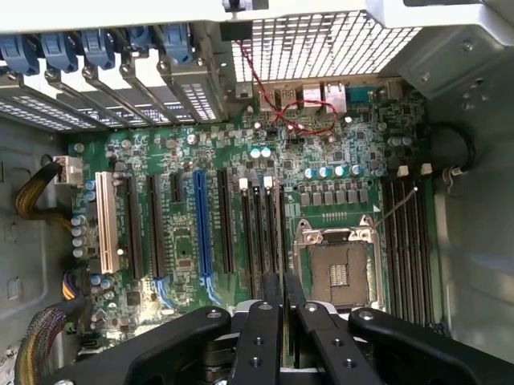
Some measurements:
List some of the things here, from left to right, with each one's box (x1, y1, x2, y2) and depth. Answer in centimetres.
- blue plastic clip: [0, 35, 40, 75]; 15.7 cm
- multicolored cable bundle: [14, 307, 67, 385]; 19.6 cm
- yellow black cable bundle: [15, 162, 71, 231]; 21.0 cm
- blue plastic clip: [41, 33, 78, 73]; 15.6 cm
- multicolored cable bundle: [62, 272, 80, 301]; 24.2 cm
- green motherboard: [69, 88, 427, 345]; 27.3 cm
- blue plastic clip: [82, 30, 115, 70]; 15.7 cm
- black memory slot: [124, 177, 145, 279]; 27.4 cm
- blue plastic clip: [129, 26, 152, 49]; 16.1 cm
- black memory slot: [147, 175, 166, 278]; 27.3 cm
- blue plastic clip: [163, 23, 193, 65]; 15.7 cm
- black memory slot: [169, 172, 183, 203]; 27.2 cm
- blue expansion slot: [193, 170, 213, 278]; 27.3 cm
- black memory slot: [217, 169, 235, 274]; 27.3 cm
- red wire: [236, 41, 337, 135]; 24.6 cm
- black memory slot: [241, 191, 258, 299]; 27.6 cm
- black memory slot: [253, 186, 266, 275]; 27.8 cm
- black memory slot: [265, 189, 279, 273]; 27.8 cm
- black memory slot: [382, 181, 401, 317]; 27.9 cm
- black cable: [427, 122, 476, 172]; 23.6 cm

